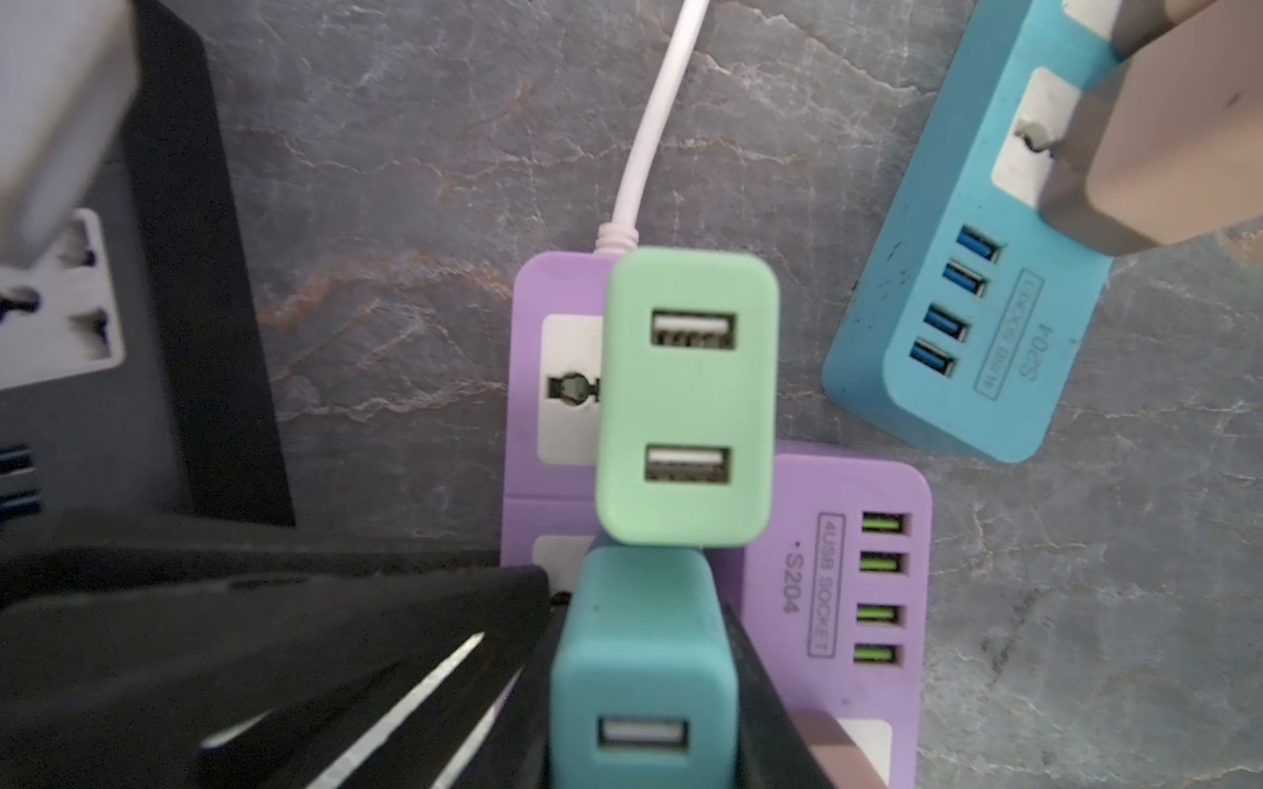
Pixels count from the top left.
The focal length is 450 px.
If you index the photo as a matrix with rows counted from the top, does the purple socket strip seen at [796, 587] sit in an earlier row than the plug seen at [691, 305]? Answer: No.
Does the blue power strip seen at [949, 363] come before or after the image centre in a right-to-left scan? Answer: Before.
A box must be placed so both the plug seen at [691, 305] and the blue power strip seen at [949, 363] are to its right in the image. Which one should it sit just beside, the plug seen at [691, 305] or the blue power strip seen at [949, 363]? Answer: The plug.
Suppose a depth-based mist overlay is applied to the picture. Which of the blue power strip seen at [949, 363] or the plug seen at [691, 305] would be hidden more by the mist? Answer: The blue power strip.
